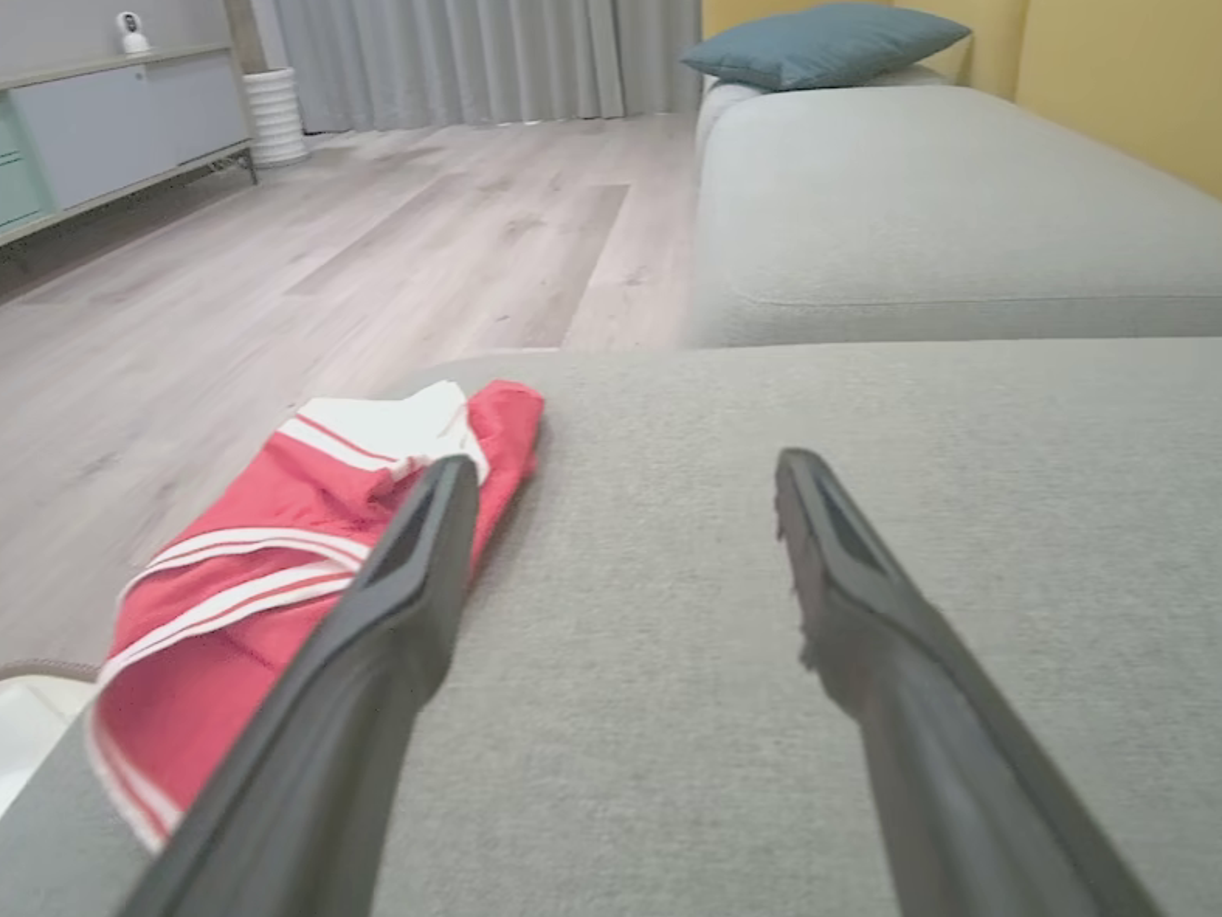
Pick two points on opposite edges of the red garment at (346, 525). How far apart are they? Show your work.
Actual size ≈ 22.9 cm
Endpoints: (89, 750), (510, 384)
Apparent size = √((510 - 89)² + (750 - 384)²) = 558 px
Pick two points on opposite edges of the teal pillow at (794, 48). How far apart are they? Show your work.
Actual size ≈ 66.0 cm
Endpoints: (683, 60), (970, 31)
Apparent size = √((970 - 683)² + (60 - 31)²) = 288 px
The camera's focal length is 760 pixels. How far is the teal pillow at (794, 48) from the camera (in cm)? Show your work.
Depth = focal length · actual size / apparent size = 760 · 66.0 / 288 = 174.2 cm
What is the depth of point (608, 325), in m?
1.492
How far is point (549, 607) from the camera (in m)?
0.299
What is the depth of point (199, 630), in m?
0.239
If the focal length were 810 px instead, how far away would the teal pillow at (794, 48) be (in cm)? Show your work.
Depth = focal length · actual size / apparent size = 810 · 66.0 / 288 = 185.6 cm
